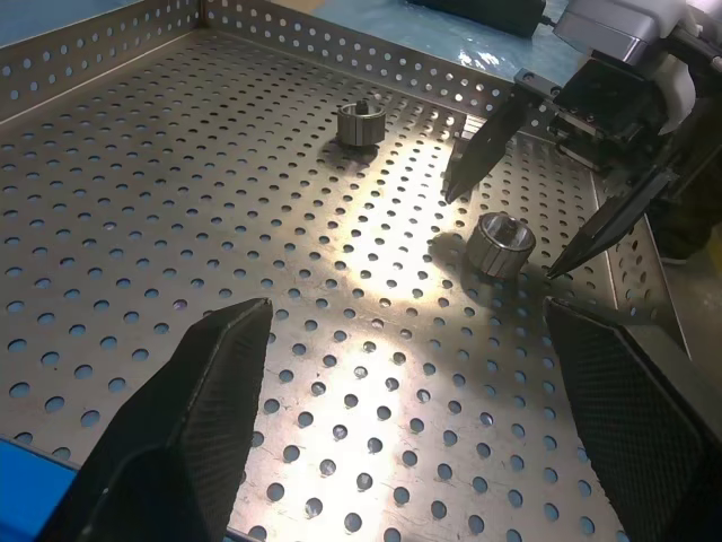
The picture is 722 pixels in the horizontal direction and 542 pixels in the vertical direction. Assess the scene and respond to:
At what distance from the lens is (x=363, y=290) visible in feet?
0.793

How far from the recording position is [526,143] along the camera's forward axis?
0.408 meters

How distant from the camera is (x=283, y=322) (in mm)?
218

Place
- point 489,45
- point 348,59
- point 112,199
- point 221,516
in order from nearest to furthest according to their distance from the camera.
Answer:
1. point 221,516
2. point 112,199
3. point 348,59
4. point 489,45

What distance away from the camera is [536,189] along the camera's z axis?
352mm

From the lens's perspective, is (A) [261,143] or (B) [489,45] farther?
(B) [489,45]

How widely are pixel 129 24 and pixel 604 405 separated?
417 millimetres

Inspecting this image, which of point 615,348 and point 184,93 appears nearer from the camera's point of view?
point 615,348

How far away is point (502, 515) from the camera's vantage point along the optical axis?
177 mm

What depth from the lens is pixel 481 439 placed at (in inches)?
7.76

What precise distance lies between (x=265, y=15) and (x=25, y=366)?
374 millimetres

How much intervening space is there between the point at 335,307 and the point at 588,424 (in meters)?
0.158

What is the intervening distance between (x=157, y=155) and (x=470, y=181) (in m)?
0.207

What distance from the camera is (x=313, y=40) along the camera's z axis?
0.417 m

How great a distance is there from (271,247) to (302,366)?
7.7cm

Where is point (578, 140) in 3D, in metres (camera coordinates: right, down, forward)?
(0.129, -0.080, 0.261)

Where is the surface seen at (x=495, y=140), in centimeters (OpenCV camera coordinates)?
(8.7, -8.7, 28.6)

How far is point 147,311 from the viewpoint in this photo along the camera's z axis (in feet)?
0.677

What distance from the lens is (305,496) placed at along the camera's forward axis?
168mm

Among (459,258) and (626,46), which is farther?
(459,258)

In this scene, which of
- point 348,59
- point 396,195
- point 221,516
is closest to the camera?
point 221,516

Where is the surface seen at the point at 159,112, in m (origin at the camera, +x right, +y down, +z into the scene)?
(-0.146, -0.119, 0.319)

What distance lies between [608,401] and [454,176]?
24.3 cm
